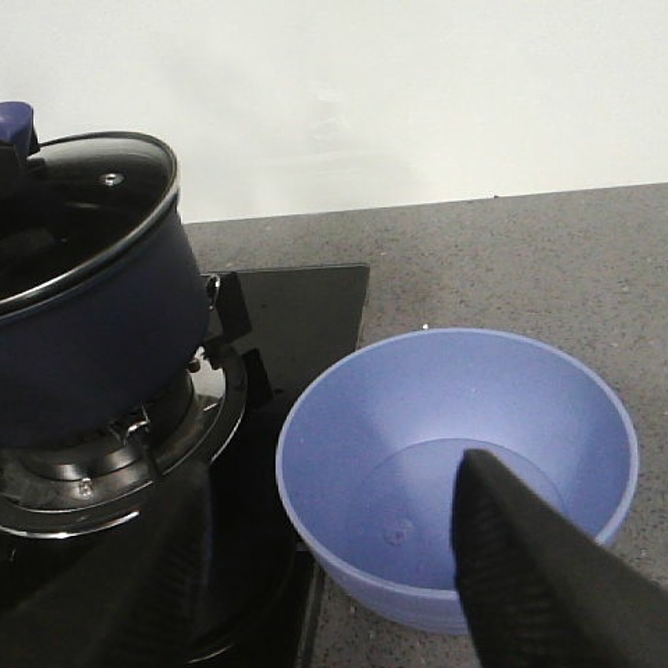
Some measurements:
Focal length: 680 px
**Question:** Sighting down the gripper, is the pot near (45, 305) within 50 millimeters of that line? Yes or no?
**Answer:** No.

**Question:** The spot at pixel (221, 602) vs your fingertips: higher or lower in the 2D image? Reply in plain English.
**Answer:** In the 2D image, the spot at pixel (221, 602) appears lower than the fingertips.

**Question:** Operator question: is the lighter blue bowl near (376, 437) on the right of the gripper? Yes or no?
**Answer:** Yes.

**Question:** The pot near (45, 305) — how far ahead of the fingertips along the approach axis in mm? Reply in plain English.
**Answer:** In the pointing direction, the distance still to close between the jaws and the pot near (45, 305) is 180 millimeters.

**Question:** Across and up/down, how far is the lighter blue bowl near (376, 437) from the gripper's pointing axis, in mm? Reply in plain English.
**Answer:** To line the gripper up with the lighter blue bowl near (376, 437) in its own frame, it should move 25 millimeters right and 114 millimeters down.

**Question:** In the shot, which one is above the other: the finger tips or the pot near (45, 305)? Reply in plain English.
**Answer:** The pot near (45, 305) appears above the finger tips in the shot.

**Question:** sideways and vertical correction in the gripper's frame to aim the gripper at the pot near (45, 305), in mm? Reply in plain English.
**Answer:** To center the pot near (45, 305) on the tool axis, the gripper moves 122 millimeters left and 27 millimeters down.

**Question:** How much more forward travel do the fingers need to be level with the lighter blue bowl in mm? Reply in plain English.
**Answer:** Measured along the approach axis, the fingertips are short of the lighter blue bowl by 217 millimeters.

